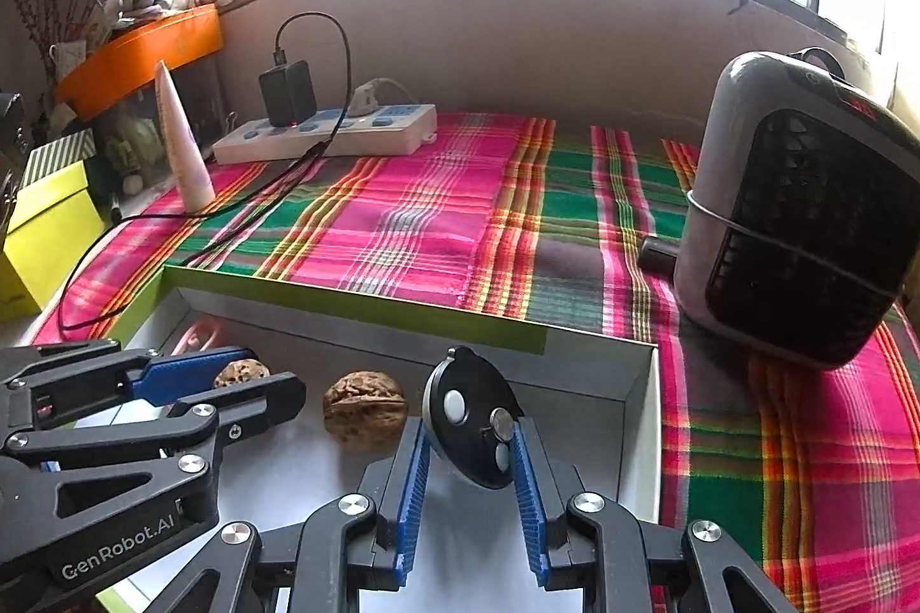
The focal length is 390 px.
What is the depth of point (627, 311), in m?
0.18
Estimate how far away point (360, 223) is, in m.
0.24
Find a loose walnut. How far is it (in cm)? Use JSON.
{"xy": [365, 407], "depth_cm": 12.3}
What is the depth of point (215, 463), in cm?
8.7
